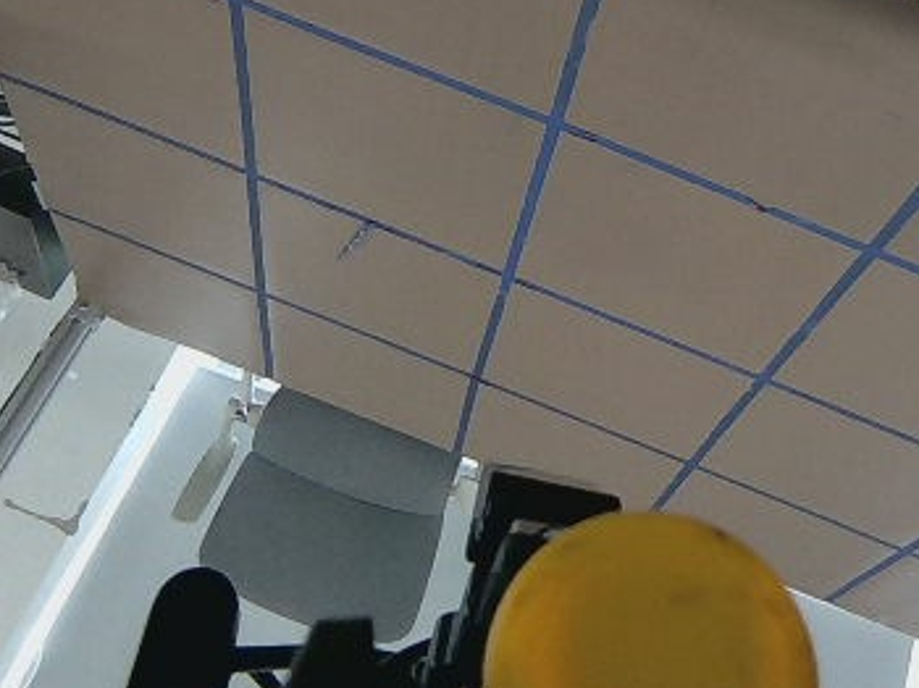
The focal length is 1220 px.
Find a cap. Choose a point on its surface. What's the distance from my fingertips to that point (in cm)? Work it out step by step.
Where the fingertips would meet: pixel (680, 660), depth ≈ 16.0 cm
Cap: pixel (652, 676), depth ≈ 14.5 cm
Ahead = object depth - fingertip depth = 14.5 - 16.0 = -1.5 cm
Right of the fingertips ≈ -0.4 cm
Down from the fingertips ≈ -0.4 cm
Distance = √(ahead² + right² + down²) = √((-1.5)² + (-0.4)² + (-0.4)²) = 1.6 cm
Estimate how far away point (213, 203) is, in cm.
112.8
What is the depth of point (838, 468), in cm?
115.8
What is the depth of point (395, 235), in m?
1.06
